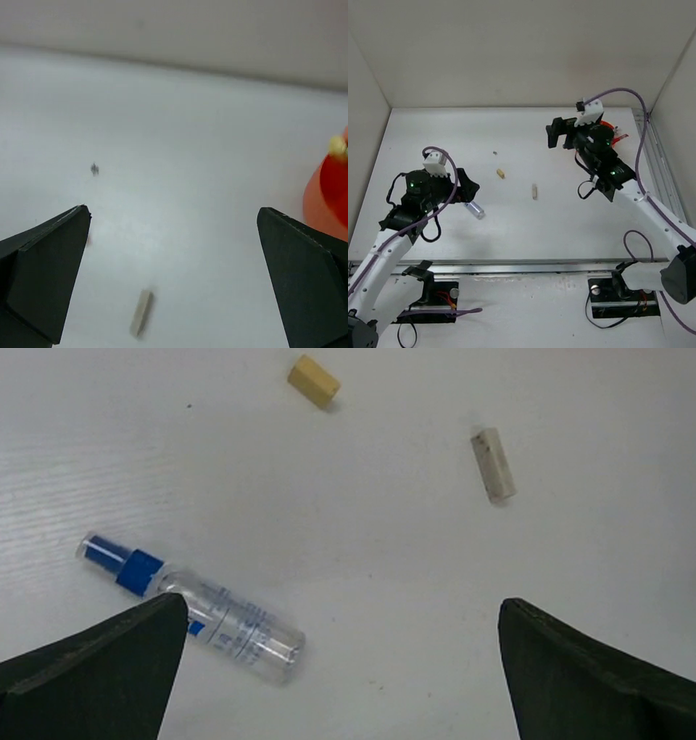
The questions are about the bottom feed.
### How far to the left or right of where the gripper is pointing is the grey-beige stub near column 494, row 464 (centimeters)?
right by 10.6 centimeters

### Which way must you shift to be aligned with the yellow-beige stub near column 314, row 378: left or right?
left

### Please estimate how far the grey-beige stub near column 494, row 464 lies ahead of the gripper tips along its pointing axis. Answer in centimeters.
21.2 centimeters

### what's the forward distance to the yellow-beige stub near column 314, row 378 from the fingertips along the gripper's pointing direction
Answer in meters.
0.220 meters

